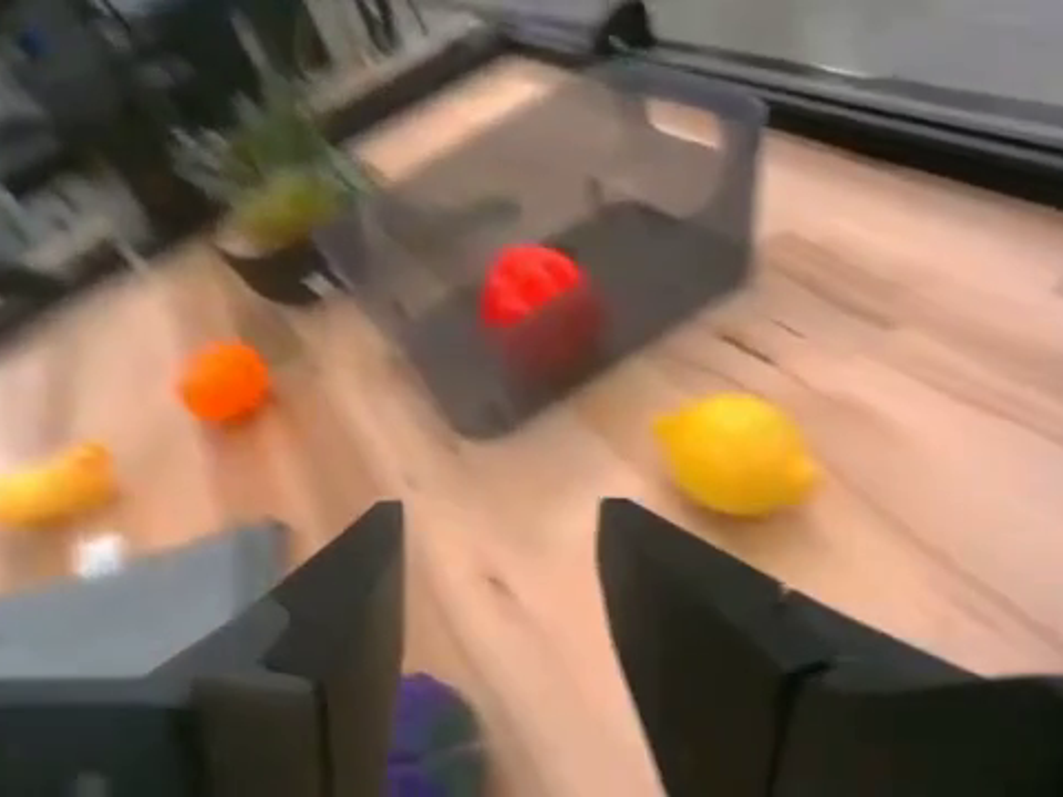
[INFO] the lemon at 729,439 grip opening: 1.7 in
